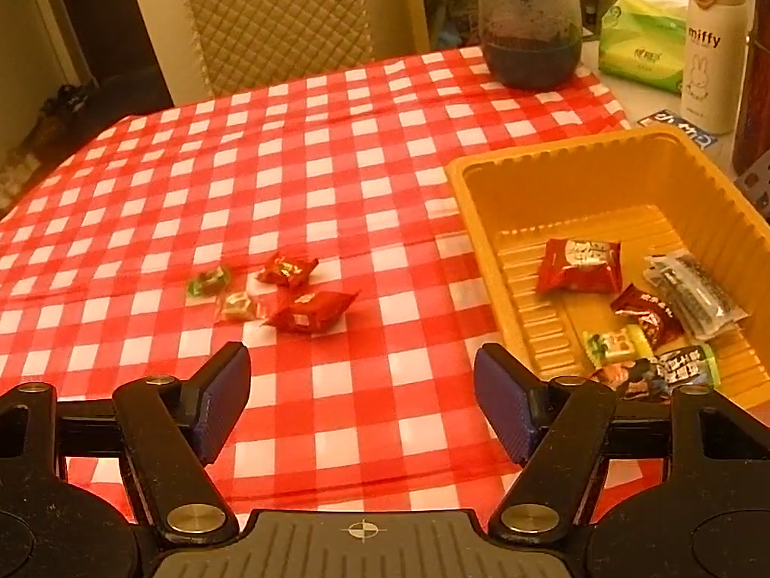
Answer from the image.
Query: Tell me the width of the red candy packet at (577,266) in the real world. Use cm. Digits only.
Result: 3.8
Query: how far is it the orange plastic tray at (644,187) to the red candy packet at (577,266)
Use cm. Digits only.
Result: 13.0
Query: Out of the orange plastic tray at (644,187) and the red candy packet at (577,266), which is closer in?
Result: red candy packet
